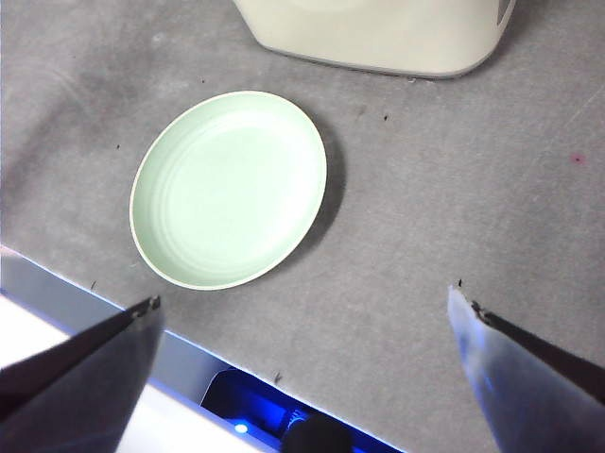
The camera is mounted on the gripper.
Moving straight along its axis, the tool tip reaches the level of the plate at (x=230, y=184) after 28.0 centimetres.
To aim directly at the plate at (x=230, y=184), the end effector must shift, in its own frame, down.
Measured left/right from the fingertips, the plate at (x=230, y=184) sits 7.6 centimetres left.
